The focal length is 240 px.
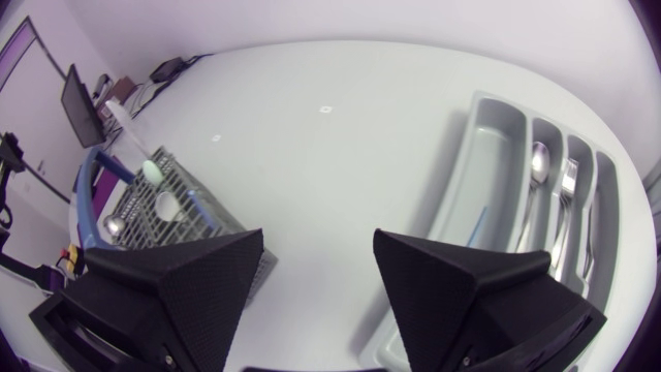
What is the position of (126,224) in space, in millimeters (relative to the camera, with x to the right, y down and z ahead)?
(-254, 66, 224)

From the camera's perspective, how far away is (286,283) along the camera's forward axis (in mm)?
258

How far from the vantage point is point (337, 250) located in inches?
10.42

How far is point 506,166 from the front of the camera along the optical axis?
9.66 inches

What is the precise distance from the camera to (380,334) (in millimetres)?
171

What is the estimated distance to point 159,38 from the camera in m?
0.86

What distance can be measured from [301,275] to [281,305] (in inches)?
1.76

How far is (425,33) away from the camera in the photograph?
1.422 feet

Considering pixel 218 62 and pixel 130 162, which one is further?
pixel 218 62

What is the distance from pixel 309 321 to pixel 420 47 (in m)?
0.56

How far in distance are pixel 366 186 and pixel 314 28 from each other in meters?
0.50

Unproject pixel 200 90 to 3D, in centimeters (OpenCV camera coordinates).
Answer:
(-37.6, -26.2, 63.4)

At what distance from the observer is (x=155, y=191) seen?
0.768 ft

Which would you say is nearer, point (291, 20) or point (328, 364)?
point (328, 364)

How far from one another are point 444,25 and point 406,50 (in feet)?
0.38

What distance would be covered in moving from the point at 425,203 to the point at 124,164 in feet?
2.75

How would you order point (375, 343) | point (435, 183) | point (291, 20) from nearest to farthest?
point (375, 343) < point (435, 183) < point (291, 20)

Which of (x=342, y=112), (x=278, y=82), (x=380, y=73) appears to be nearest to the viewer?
(x=342, y=112)

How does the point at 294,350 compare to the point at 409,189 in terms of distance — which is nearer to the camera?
the point at 294,350

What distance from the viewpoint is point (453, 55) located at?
0.40m

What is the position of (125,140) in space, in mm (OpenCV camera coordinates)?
(-783, -137, 692)

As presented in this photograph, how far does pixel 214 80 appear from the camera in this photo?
0.64m

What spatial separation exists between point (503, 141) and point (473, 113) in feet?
0.27
